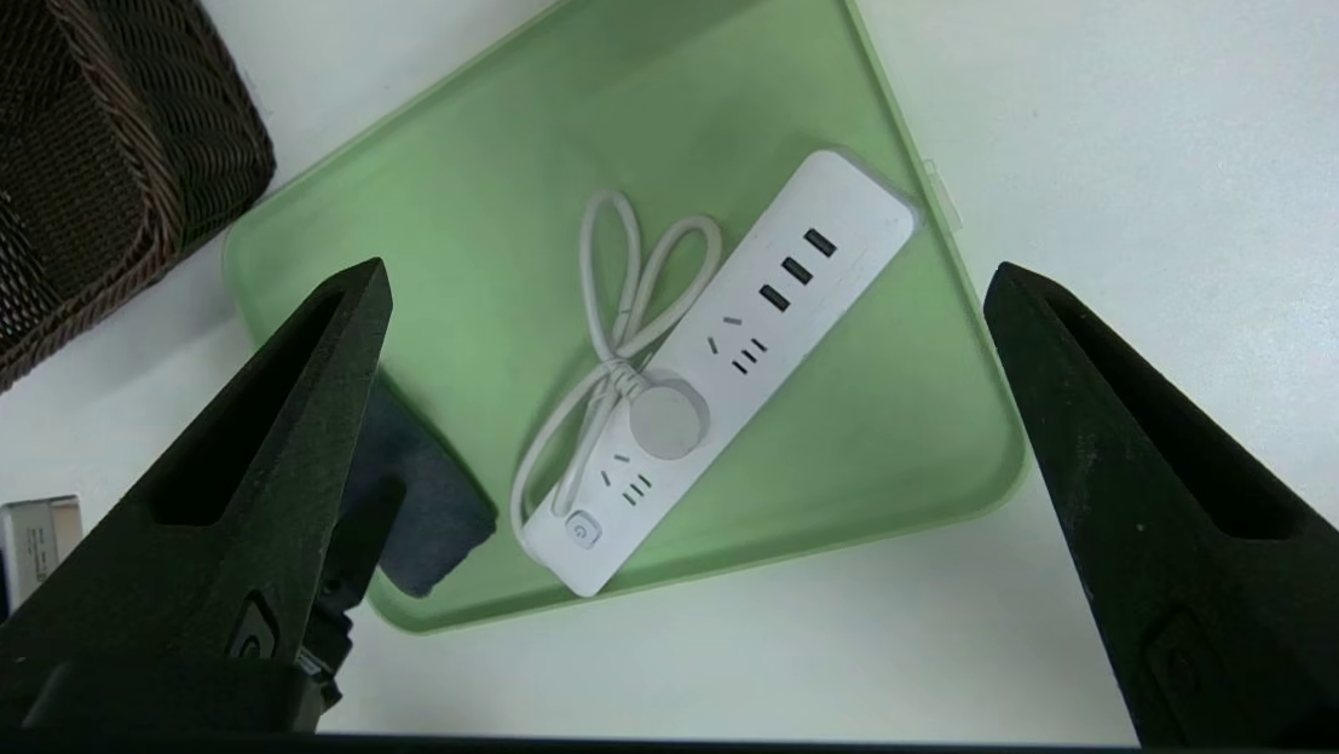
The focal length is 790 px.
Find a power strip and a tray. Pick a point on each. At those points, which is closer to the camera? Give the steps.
Power strip: at (834, 229), depth ≈ 29.5 cm
Tray: at (673, 86), depth ≈ 34.2 cm
Compare the depths: 29.5 < 34.2
Answer: power strip
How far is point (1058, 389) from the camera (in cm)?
9.6
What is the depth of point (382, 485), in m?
0.40
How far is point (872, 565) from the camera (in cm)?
34.7
